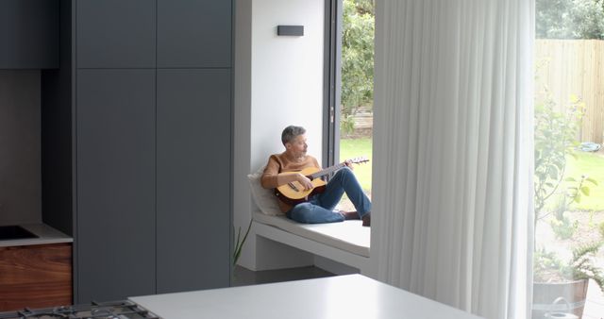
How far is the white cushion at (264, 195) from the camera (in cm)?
663.3
